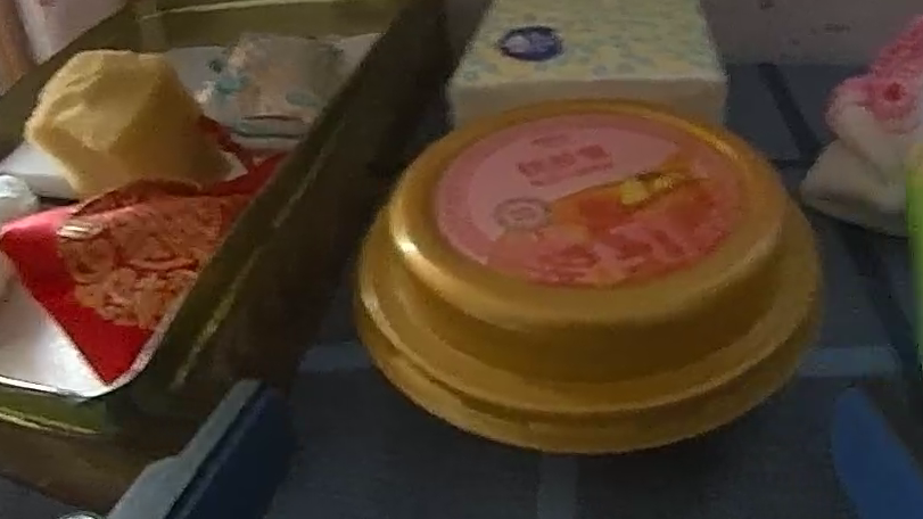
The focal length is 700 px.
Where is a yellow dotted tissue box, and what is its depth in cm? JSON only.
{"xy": [596, 54], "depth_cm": 23.3}
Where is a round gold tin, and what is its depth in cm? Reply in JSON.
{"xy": [585, 270], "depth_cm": 14.3}
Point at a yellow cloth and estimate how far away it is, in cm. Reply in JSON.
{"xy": [118, 122], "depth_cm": 19.0}
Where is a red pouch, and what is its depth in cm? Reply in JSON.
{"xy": [136, 258], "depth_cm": 16.7}
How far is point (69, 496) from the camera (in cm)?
14.0
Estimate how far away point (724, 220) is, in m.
0.16
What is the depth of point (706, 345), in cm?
13.7
